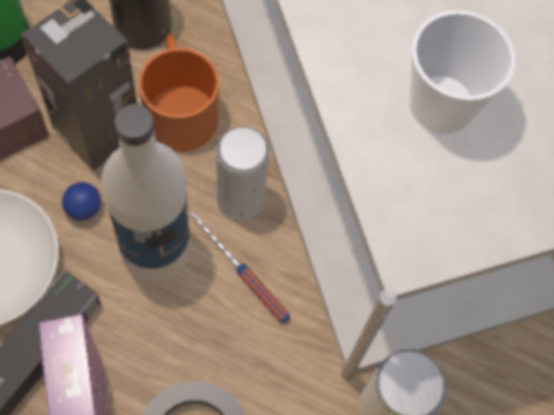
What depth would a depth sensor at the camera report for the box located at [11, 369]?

95.9 cm.

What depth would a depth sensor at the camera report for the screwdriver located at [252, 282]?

103.3 cm.

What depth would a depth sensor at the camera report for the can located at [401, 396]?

88.7 cm.

